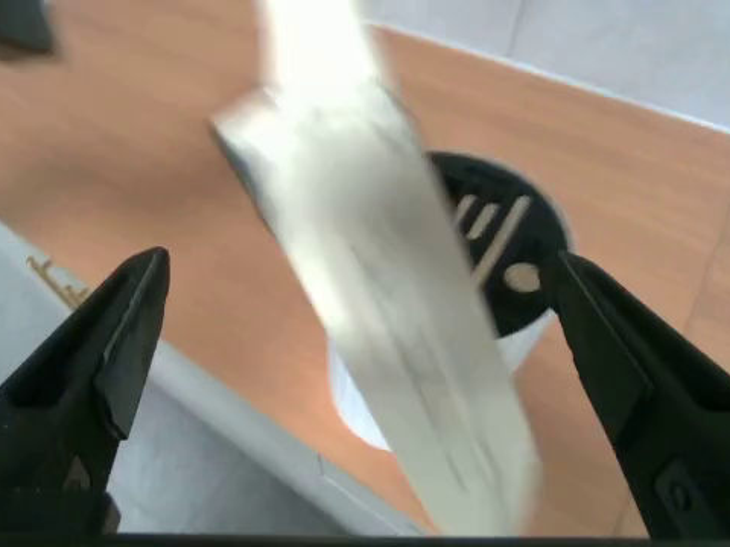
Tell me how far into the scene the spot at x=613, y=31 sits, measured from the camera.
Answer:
0.627 metres
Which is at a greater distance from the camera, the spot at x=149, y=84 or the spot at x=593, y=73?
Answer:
the spot at x=149, y=84
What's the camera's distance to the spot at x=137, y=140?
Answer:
0.712 metres
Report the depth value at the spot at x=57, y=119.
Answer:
0.754 metres
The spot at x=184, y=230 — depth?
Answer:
0.599 metres
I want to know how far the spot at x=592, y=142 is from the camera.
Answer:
0.681 metres
